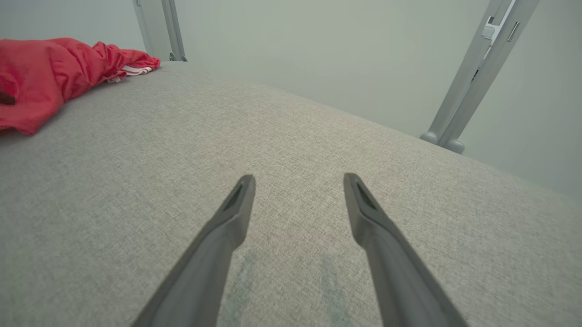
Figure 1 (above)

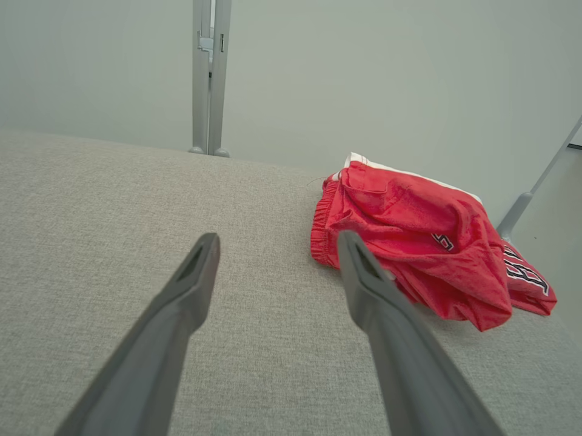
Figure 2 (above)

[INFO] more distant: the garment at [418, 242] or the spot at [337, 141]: The spot at [337, 141].
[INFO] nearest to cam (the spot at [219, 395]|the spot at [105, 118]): The spot at [219, 395].
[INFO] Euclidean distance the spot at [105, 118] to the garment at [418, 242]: 0.732 meters.
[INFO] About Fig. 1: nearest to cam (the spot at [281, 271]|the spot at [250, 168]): The spot at [281, 271].
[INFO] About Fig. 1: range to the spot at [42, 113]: 0.222 meters.
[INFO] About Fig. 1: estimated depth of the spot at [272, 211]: 0.160 meters.
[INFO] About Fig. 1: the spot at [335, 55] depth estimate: 0.573 meters.
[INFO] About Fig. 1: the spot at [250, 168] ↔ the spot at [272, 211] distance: 0.051 meters.
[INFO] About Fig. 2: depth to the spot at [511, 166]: 0.892 meters.
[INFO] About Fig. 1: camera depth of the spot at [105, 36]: 0.644 meters.
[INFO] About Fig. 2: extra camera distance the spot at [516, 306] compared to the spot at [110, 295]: 0.098 meters.
